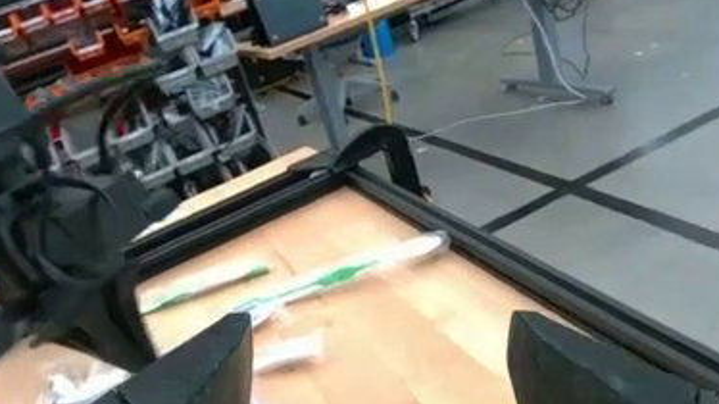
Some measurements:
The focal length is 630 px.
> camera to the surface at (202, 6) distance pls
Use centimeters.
The surface at (202, 6) sits about 209.6 centimeters away.
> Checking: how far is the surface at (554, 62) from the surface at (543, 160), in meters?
Somewhere around 0.650 meters.
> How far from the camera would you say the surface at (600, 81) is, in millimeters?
It's about 3061 millimeters away.
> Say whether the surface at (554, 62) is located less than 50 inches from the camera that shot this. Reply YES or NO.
NO.
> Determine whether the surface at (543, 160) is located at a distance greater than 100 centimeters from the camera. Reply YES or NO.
YES.
